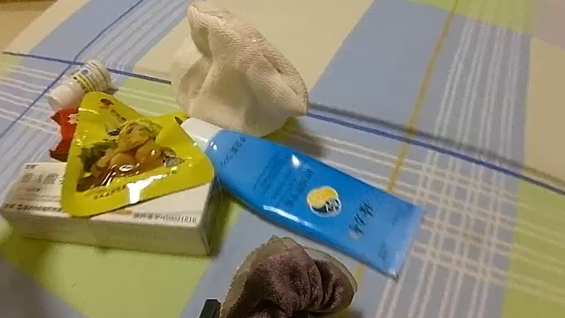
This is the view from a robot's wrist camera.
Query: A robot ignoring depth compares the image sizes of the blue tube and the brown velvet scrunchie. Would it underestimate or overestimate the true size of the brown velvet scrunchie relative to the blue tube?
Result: overestimate
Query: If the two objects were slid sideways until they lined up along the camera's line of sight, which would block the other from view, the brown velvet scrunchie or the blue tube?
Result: the brown velvet scrunchie
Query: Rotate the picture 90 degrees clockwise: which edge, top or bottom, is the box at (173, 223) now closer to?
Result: top
